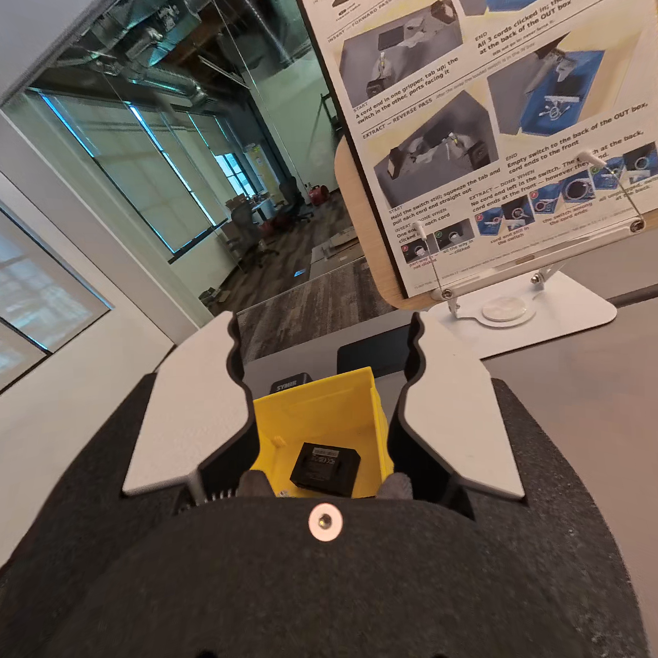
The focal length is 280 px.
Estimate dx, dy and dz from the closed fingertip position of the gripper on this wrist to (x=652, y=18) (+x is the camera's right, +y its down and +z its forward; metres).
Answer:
(0.295, -0.274, 0.107)

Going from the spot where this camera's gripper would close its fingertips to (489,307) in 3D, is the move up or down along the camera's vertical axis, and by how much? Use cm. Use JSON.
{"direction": "up", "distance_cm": 2.8}

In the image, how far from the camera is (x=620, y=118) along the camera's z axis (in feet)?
0.902

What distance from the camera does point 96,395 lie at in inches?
93.22

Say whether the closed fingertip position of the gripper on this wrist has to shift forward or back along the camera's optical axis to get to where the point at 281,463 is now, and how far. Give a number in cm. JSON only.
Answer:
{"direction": "forward", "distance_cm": 27.8}

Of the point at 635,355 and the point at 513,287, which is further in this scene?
the point at 513,287

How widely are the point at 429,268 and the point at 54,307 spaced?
321.0cm

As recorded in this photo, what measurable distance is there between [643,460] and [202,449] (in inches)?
14.97

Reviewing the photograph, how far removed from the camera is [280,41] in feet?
15.562

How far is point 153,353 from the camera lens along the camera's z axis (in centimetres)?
300.3

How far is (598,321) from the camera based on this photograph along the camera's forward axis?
370 mm

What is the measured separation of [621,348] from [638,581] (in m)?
0.244

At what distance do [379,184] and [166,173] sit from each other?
5387 mm

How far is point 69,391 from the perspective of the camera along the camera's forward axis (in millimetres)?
2205

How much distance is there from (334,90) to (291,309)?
2.380 meters

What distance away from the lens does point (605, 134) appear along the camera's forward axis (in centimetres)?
28.0

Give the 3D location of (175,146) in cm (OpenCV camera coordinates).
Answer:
(-271.9, -322.9, 488.4)

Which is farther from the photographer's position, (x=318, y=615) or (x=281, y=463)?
(x=281, y=463)

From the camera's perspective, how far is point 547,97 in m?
0.280

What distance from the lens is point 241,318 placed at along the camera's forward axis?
3115mm

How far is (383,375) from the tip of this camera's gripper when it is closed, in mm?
353

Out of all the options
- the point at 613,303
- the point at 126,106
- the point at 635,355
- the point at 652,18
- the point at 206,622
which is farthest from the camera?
the point at 126,106

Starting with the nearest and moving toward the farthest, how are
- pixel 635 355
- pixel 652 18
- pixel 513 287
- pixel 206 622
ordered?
pixel 206 622
pixel 652 18
pixel 635 355
pixel 513 287

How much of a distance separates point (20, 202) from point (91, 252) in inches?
22.60

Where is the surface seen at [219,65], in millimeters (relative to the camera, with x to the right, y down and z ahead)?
(-1943, -4660, 4885)

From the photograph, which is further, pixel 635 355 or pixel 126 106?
pixel 126 106

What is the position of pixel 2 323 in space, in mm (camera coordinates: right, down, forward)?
(-2413, -39, 2041)
